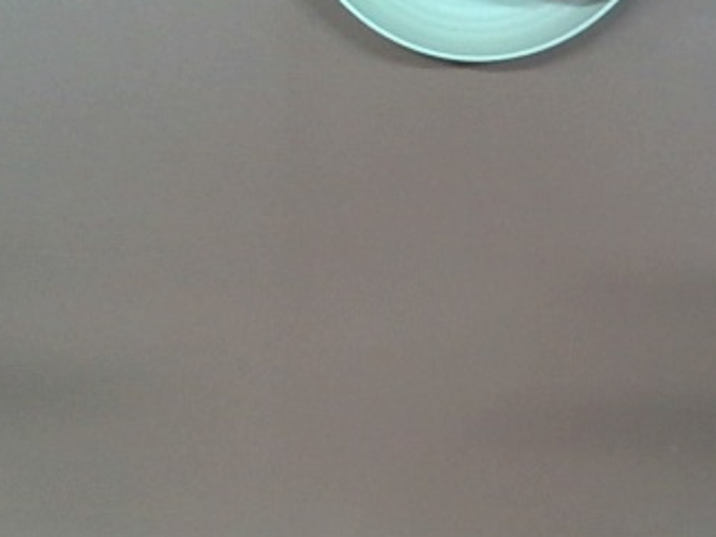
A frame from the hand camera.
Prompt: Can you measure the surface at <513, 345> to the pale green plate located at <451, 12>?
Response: Around 21.2 centimetres.

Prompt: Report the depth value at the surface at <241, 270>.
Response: Around 56.6 centimetres.

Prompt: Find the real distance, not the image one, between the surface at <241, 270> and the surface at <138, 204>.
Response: Around 7.8 centimetres.

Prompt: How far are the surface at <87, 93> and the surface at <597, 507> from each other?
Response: Around 43.0 centimetres.

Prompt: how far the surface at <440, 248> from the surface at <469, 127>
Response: Around 7.8 centimetres.

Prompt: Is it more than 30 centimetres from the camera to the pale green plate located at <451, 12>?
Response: Yes.

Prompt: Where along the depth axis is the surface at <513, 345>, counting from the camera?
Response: Around 55.5 centimetres.

